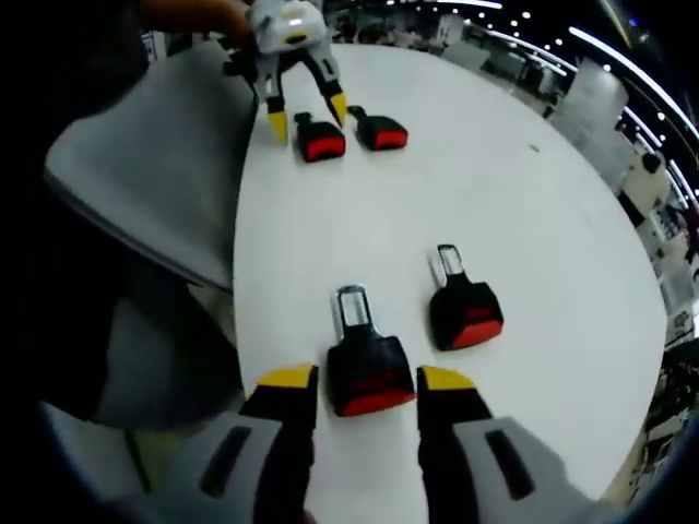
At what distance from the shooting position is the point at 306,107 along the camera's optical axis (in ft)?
1.09

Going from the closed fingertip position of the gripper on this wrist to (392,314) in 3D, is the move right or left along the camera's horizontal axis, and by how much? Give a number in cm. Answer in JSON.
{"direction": "right", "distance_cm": 2.2}

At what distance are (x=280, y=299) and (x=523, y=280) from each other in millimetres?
232

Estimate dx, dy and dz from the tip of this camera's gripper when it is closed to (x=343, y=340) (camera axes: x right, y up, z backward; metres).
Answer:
(-0.013, 0.016, -0.017)

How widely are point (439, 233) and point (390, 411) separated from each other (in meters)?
0.16

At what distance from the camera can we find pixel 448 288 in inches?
6.32

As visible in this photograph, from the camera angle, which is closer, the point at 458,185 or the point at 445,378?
the point at 445,378

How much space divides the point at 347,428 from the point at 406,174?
25.7 centimetres

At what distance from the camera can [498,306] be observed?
0.14 meters

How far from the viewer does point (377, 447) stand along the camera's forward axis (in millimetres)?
120

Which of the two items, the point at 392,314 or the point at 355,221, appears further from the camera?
the point at 355,221

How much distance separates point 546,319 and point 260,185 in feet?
1.10

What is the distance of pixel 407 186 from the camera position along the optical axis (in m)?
0.24

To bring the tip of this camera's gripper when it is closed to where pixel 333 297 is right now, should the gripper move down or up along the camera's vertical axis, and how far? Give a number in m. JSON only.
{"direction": "up", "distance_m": 0.039}

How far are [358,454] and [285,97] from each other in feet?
1.81

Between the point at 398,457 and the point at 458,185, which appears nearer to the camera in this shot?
the point at 398,457

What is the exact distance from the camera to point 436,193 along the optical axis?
0.24 m

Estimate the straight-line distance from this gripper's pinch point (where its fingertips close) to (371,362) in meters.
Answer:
0.008

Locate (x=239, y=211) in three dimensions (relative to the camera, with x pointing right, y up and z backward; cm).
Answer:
(-11.7, 5.6, -20.4)

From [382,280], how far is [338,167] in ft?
0.48

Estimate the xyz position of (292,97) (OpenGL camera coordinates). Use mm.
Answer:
(-132, 343, -360)

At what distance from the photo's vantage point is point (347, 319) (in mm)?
163

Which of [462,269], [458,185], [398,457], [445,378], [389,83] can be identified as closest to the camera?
[445,378]

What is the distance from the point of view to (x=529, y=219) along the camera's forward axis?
241mm

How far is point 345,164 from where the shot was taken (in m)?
0.25

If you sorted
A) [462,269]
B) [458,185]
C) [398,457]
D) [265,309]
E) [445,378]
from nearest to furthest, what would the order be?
[445,378] → [398,457] → [265,309] → [462,269] → [458,185]

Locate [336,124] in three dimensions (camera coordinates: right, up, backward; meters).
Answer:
(-0.031, 0.213, -0.297)
